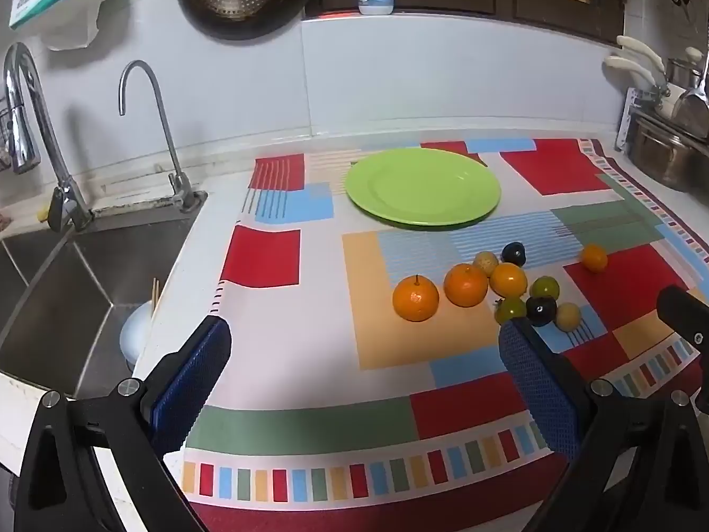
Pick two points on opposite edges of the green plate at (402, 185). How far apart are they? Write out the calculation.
Real size ≈ 21.8 cm
Opposite edges: (344, 186), (499, 186)
Size in the image = 499 - 344 = 155 px
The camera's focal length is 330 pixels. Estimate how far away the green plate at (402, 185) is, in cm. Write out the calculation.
Depth = focal length × real size / size in the image = 330 × 21.8 / 155 = 46.4 cm
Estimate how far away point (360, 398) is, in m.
0.218
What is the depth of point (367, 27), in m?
0.452
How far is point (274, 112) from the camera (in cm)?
51.7
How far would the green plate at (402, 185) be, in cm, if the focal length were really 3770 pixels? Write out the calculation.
Depth = focal length × real size / size in the image = 3770 × 21.8 / 155 = 530.2 cm
